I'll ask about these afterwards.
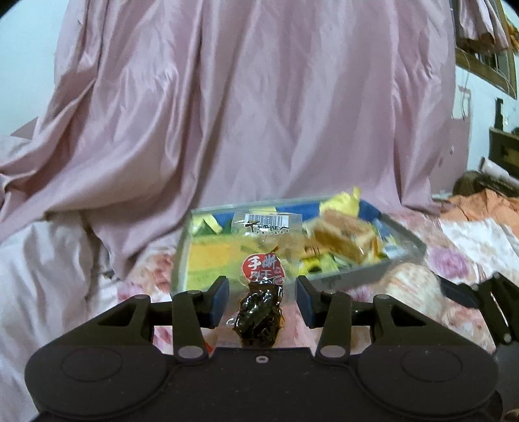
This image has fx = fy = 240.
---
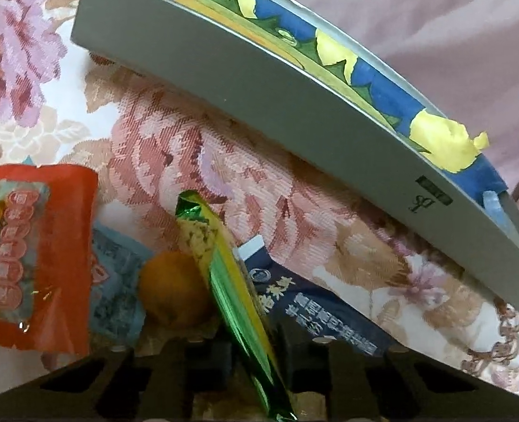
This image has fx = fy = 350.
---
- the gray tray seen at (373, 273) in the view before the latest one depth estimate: 0.280 m
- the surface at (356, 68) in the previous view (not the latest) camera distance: 0.446 m
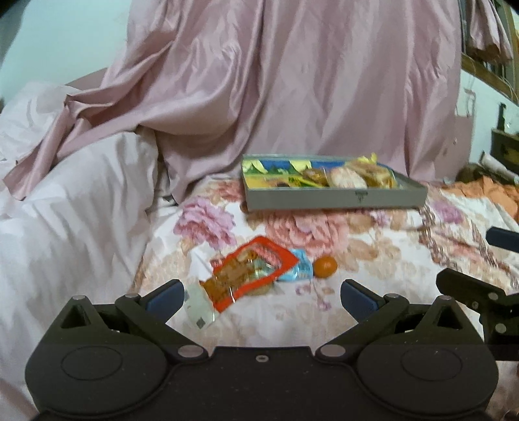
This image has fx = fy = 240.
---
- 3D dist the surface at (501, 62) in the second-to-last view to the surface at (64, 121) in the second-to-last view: 0.505 m
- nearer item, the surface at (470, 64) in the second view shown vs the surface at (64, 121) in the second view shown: the surface at (64, 121) in the second view shown
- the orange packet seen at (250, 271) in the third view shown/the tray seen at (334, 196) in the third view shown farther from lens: the tray
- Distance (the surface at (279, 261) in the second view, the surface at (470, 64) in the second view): 0.397 m
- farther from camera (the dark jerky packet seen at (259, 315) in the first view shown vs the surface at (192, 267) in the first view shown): the surface at (192, 267) in the first view shown
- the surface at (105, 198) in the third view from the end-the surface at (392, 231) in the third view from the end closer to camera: the surface at (105, 198) in the third view from the end
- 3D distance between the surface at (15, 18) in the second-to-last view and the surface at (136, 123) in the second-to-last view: 0.122 m
